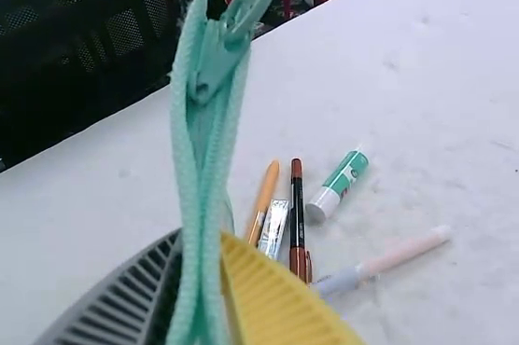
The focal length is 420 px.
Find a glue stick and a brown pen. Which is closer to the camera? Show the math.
Glue stick: at (352, 167), depth ≈ 35.2 cm
Brown pen: at (298, 257), depth ≈ 30.8 cm
Comparison: 30.8 < 35.2
Answer: brown pen
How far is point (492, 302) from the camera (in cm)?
26.0
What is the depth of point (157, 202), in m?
0.40
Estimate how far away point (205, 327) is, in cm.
10.6
